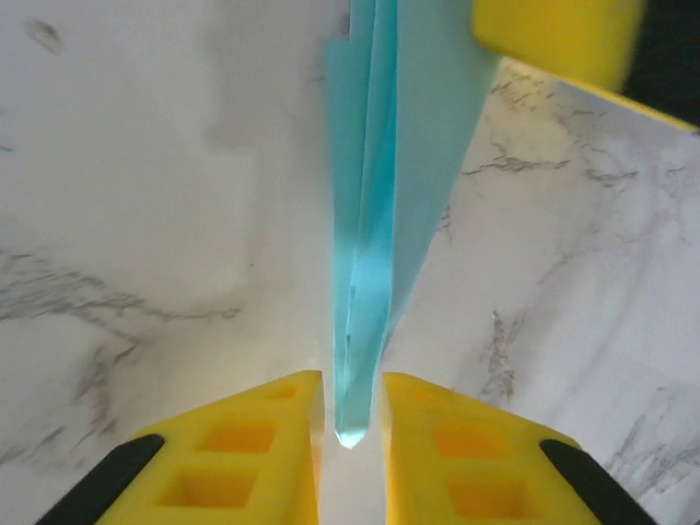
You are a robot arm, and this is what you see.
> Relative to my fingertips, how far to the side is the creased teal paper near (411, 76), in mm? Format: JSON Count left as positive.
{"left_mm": -13}
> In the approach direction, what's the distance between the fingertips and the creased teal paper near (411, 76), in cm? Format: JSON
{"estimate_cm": 4.3}
